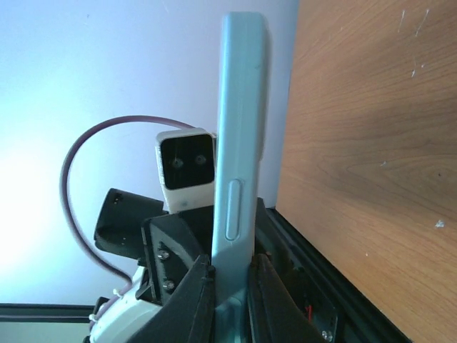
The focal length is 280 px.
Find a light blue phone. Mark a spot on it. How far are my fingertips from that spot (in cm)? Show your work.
Where the fingertips would meet: at (232, 265), depth ≈ 9.6 cm
Light blue phone: at (245, 33), depth ≈ 7.1 cm
Ahead = object depth − fingertip depth = 7.1 − 9.6 = -2.5 cm
Right of the fingertips ≈ 0.3 cm
Down from the fingertips ≈ -6.7 cm
Straight-line distance = √(ahead² + right² + down²) = √((-2.5)² + 0.3² + (-6.7)²) = 7.2 cm
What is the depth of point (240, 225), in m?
0.079
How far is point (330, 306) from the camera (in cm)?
32.1
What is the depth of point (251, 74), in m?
0.072
